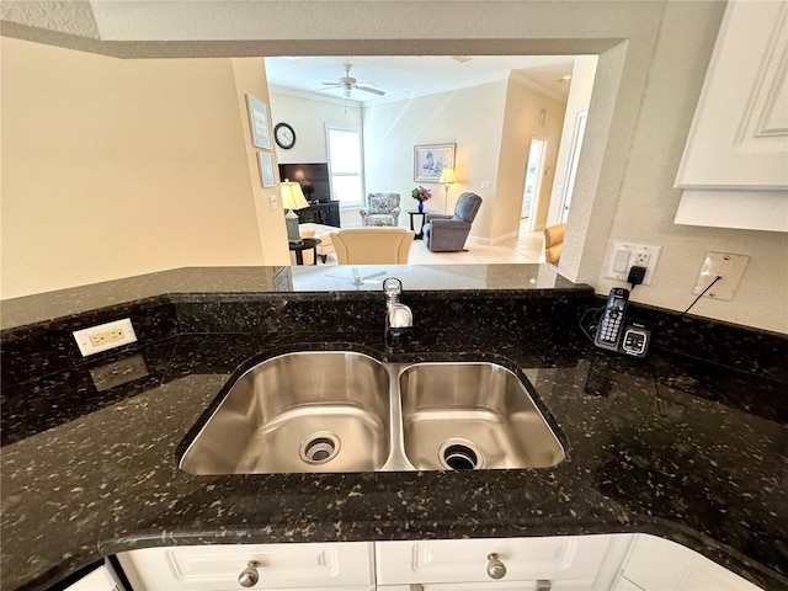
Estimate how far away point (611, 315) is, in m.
0.873
